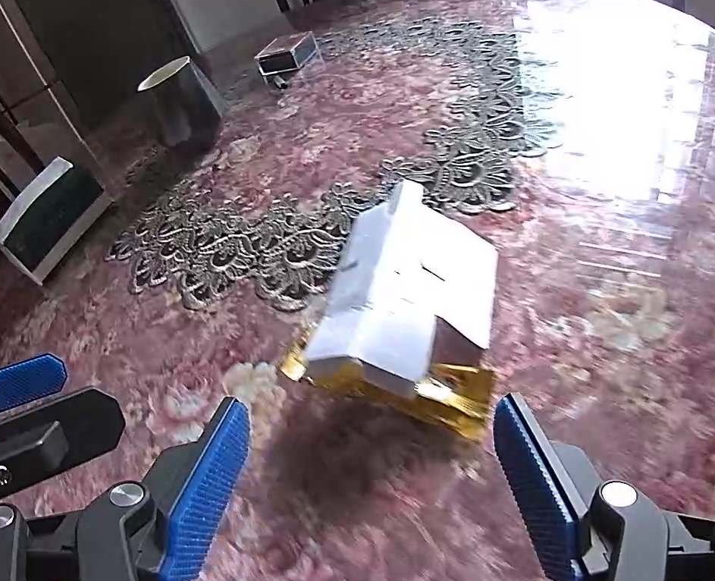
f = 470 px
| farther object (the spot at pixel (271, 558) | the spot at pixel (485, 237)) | The spot at pixel (485, 237). |
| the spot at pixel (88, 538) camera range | 6.3cm. |
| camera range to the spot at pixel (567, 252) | 30.0cm. |
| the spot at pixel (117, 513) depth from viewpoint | 6.9cm. |
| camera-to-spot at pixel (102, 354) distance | 37.6cm. |
